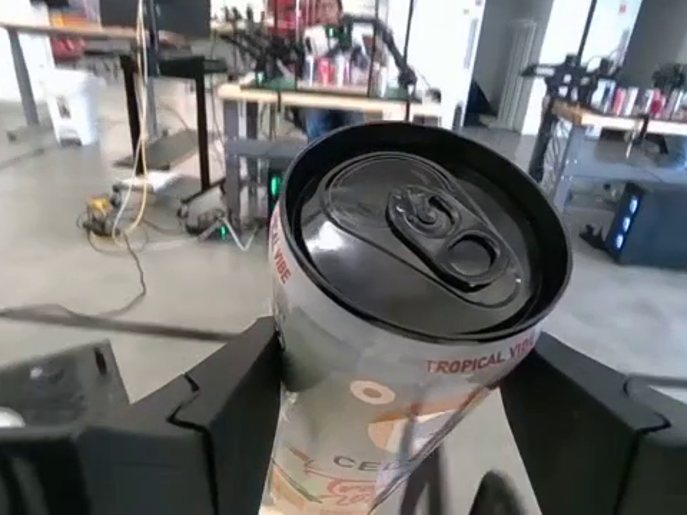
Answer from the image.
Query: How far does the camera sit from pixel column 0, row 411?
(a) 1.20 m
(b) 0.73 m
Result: (b) 0.73 m
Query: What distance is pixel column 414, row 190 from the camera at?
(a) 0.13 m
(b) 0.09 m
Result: (b) 0.09 m
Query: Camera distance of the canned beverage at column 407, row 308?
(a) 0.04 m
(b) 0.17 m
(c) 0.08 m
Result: (c) 0.08 m
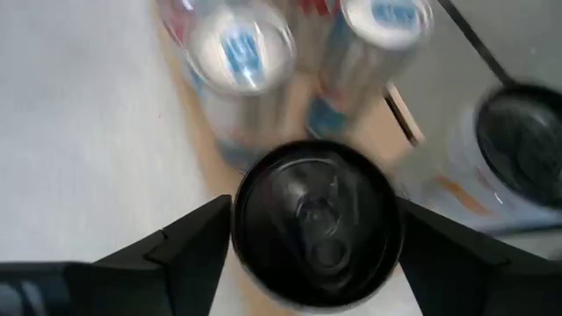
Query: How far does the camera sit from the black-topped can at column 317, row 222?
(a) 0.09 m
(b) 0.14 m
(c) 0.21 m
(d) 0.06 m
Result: (a) 0.09 m
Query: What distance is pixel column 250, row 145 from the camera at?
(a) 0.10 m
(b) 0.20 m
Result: (b) 0.20 m
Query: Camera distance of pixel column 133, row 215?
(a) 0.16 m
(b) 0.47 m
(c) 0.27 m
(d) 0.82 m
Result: (c) 0.27 m
